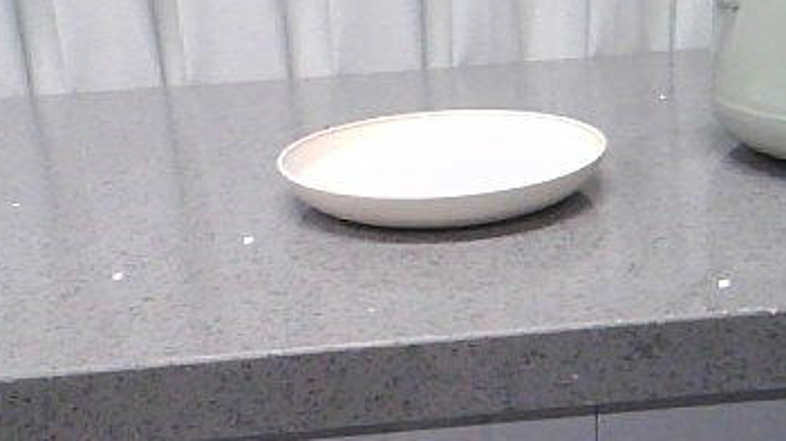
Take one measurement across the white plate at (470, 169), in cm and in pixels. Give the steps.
Actual size ≈ 18.8 cm
Edges: (278, 169), (594, 169)
Apparent size = 594 - 278 = 316 px
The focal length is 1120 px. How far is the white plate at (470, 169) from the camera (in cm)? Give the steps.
Depth = focal length * actual size / apparent size = 1120 * 18.8 / 316 = 66.6 cm
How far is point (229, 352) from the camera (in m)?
0.477
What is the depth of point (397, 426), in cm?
50.0
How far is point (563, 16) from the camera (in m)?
1.083
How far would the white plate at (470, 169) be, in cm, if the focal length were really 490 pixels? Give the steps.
Depth = focal length * actual size / apparent size = 490 * 18.8 / 316 = 29.2 cm
